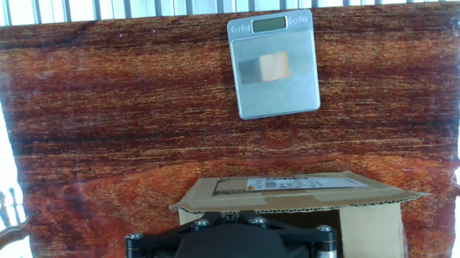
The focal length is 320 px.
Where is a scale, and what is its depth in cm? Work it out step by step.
Position in the image: (270, 38)
Edge pixels: (233, 70), (315, 59)
Apparent size = sqrt((315 - 233)^2 + (70 - 59)^2) = 83 px
True size: about 10.6 cm
Distance from the camera = focal length * true size / apparent size = 320 * 10.6 / 83 = 40.9 cm
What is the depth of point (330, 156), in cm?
44.5
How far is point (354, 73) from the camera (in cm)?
42.7
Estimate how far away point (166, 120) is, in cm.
44.4
